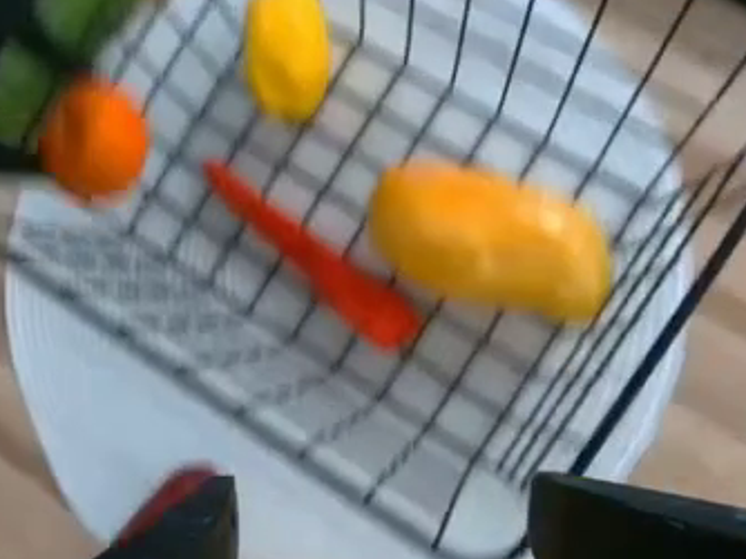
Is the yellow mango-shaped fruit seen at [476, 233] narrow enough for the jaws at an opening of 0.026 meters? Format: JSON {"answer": false}
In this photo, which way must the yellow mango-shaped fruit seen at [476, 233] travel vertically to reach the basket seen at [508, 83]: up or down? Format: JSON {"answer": "up"}
